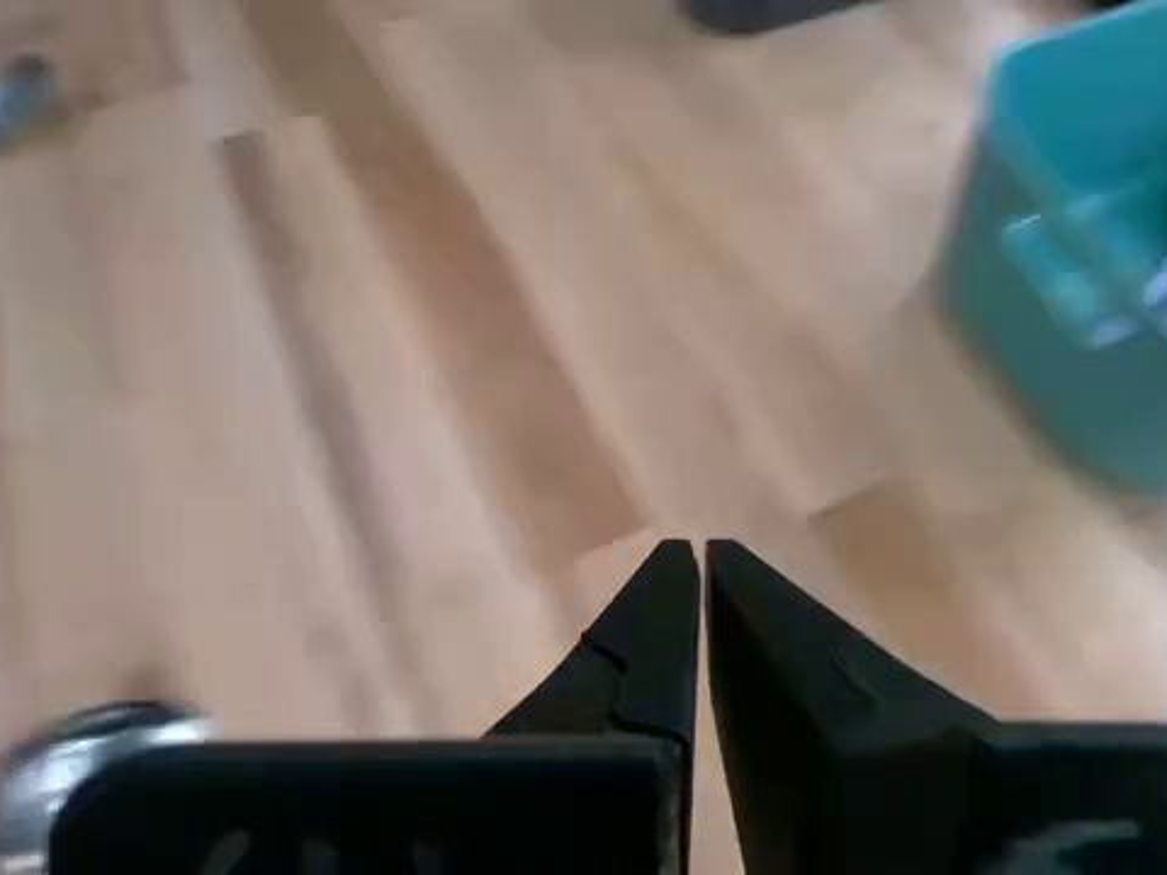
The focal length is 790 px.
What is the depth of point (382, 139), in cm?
32.6
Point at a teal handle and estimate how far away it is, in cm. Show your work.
Location: (1095, 319)
Endpoints: (1007, 224), (1116, 342)
Span in the image = sqrt((1116 - 1007)^2 + (342 - 224)^2) = 161 px
Real span: about 4.6 cm
Distance = focal length * real span / span in the image = 790 * 4.6 / 161 = 22.6 cm
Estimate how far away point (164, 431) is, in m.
0.26
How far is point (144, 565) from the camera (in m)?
0.23
